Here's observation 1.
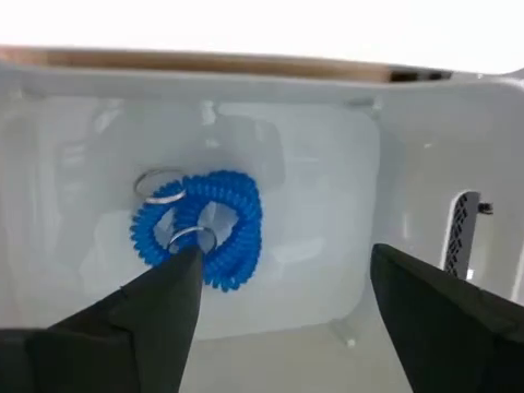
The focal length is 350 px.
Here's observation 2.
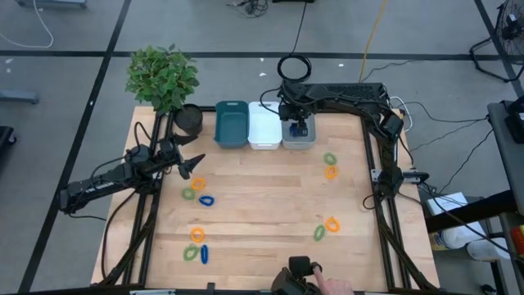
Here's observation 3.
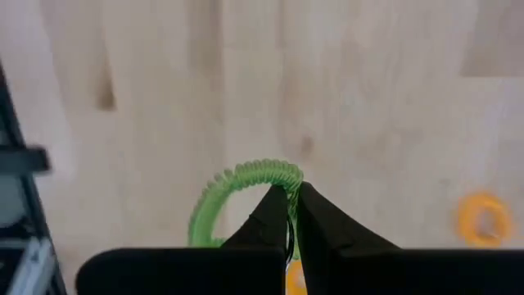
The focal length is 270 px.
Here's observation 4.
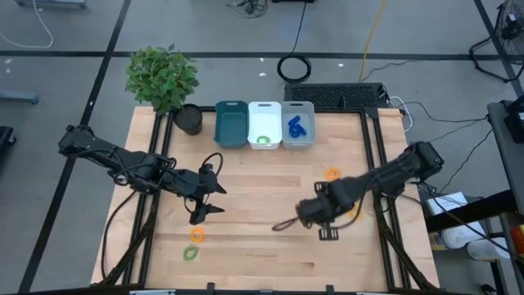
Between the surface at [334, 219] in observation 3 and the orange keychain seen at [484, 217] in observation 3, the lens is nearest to the surface at [334, 219] in observation 3.
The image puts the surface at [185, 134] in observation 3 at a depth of 22.1 cm.
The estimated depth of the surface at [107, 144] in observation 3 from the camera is 22.5 cm.
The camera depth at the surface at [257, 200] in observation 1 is 16.7 cm.
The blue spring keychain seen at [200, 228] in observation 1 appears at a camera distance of 16.3 cm.
